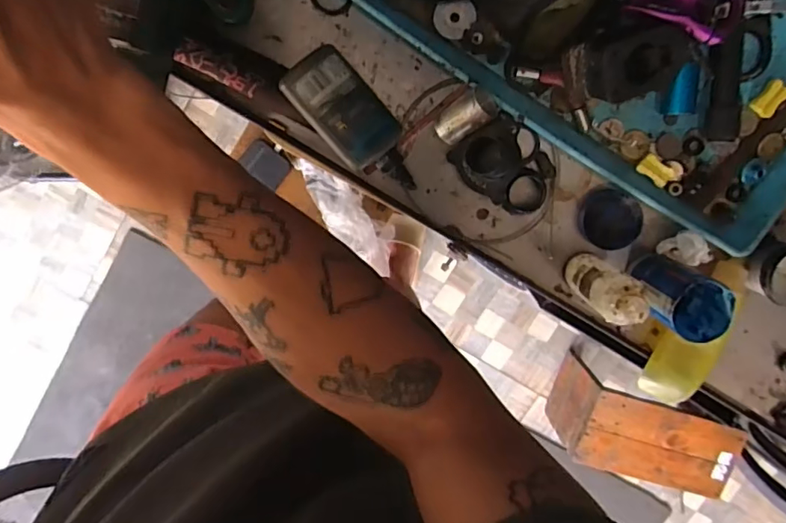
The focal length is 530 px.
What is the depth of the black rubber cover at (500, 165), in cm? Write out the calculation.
Endpoints: (478, 128), (535, 211)
Actual size ≈ 9.1 cm
Size in pixels = √((535 − 478)² + (211 − 128)²) = 101 px
Depth = focal length × actual size ÷ size in pixels = 530 × 9.1 ÷ 101 = 47.8 cm
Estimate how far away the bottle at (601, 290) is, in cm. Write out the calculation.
Endpoints: (565, 265), (647, 318)
Actual size ≈ 8.3 cm
Size in pixels = √((647 − 565)² + (318 − 265)²) = 98 px
Depth = focal length × actual size ÷ size in pixels = 530 × 8.3 ÷ 98 = 44.9 cm
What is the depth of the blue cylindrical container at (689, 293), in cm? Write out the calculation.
Endpoints: (630, 272), (731, 323)
Actual size ≈ 9.9 cm
Size in pixels = √((731 − 630)² + (323 − 272)²) = 113 px
Depth = focal length × actual size ÷ size in pixels = 530 × 9.9 ÷ 113 = 46.4 cm
